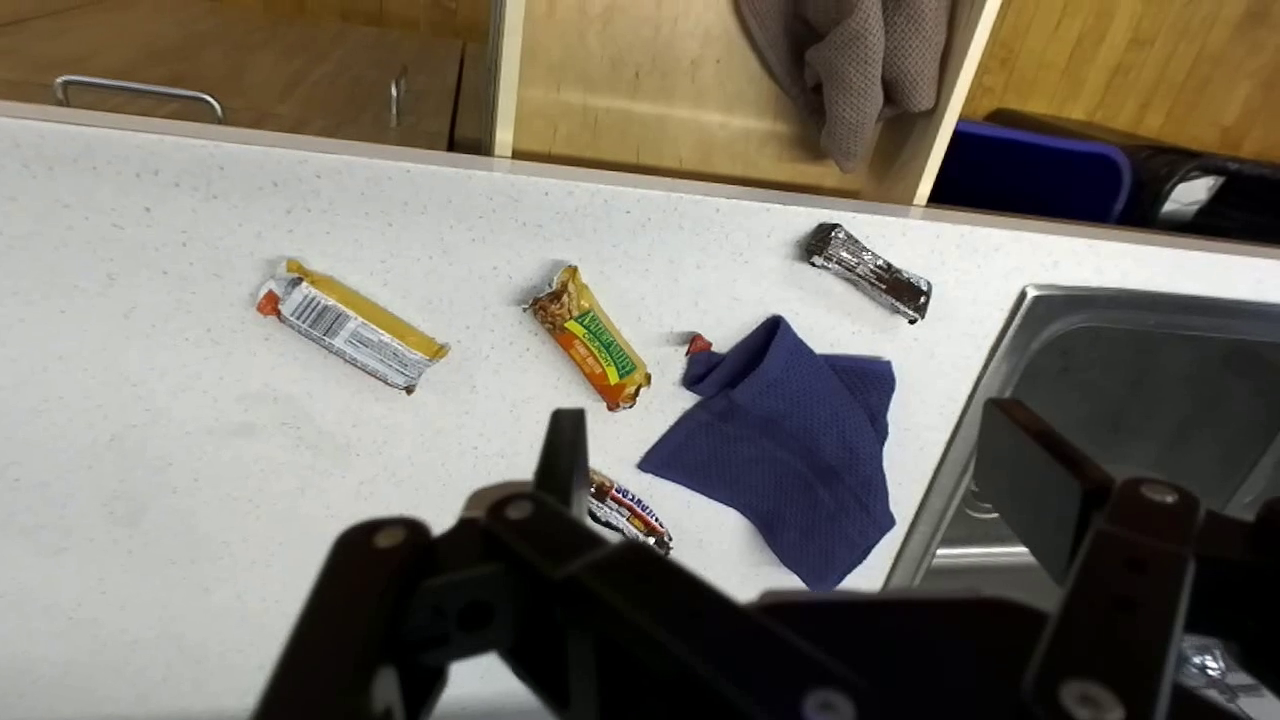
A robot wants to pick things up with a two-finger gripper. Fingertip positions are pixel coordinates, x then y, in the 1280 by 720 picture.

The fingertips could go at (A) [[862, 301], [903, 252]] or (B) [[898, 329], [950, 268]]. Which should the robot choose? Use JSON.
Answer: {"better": "A", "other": "slips"}

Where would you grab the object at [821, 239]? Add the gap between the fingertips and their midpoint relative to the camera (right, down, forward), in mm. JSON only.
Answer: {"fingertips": [[848, 293], [888, 243]], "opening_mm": 49, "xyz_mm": [173, -65, 570]}

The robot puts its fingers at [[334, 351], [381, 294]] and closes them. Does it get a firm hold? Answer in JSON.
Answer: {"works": true}

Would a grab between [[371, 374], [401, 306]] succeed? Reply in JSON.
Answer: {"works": true}

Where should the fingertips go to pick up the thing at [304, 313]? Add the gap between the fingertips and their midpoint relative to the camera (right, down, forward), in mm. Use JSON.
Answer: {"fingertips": [[327, 364], [387, 279]], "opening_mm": 82, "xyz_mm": [-204, -20, 513]}

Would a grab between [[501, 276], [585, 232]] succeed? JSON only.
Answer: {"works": false, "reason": "misses"}

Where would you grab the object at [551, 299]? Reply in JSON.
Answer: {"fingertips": [[559, 357], [626, 316]]}

